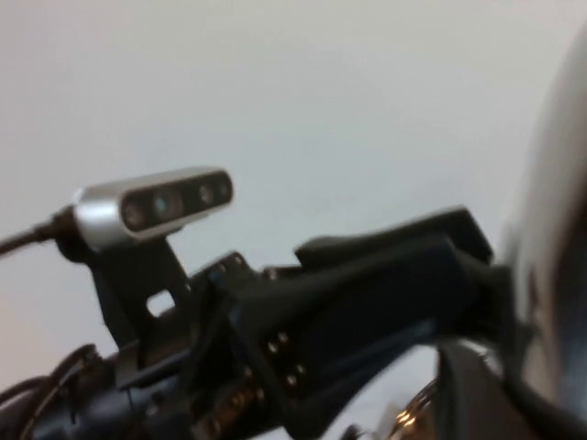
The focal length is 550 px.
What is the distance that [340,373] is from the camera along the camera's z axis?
0.574 feet

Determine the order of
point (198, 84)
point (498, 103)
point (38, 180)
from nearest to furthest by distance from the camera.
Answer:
point (498, 103) < point (198, 84) < point (38, 180)

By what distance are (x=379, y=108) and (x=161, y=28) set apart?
0.264 meters

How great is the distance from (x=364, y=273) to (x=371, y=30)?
19.20 inches

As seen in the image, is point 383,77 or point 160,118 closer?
point 383,77

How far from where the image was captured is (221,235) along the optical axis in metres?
0.744

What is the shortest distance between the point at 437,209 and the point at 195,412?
546 millimetres

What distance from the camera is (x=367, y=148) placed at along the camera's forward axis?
2.148 feet

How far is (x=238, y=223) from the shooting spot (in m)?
0.732

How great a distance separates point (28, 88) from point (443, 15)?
505 millimetres

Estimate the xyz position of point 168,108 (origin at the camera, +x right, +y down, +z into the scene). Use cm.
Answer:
(-15.1, -15.1, 68.1)

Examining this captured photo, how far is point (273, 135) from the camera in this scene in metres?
0.670

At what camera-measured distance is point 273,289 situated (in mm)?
177

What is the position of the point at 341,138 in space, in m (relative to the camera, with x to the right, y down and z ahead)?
(0.059, -0.111, 0.656)

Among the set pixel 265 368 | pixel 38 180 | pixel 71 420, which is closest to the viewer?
pixel 265 368

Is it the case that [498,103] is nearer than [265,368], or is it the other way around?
[265,368]

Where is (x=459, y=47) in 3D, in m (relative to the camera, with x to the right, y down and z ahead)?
(0.175, -0.194, 0.588)

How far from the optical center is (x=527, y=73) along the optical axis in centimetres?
58.6

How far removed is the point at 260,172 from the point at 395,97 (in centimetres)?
18.7

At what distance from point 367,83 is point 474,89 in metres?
0.115

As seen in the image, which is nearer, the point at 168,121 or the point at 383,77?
the point at 383,77

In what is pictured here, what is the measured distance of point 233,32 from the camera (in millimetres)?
627

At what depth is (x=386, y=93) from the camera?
2.044ft
